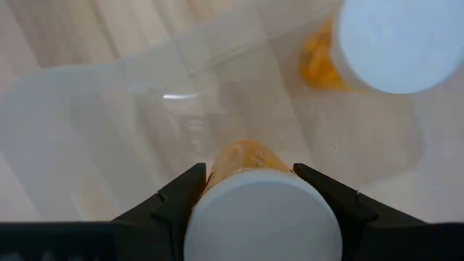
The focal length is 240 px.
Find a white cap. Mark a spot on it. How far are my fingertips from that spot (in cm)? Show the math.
Where the fingertips would meet: at (253, 172), depth ~ 10.9 cm
White cap: at (263, 218), depth ~ 6.4 cm
Forward = object depth - fingertip depth = 6.4 - 10.9 = -4.5 cm
Right of the fingertips ~ -0.2 cm
Down from the fingertips ~ 0.5 cm
Total distance = sqrt(forward**2 + right**2 + down**2) = sqrt((-4.5)**2 + (-0.2)**2 + 0.5**2) = 4.5 cm
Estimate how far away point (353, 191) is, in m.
0.077
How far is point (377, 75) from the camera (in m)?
0.087
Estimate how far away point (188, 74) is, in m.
0.160
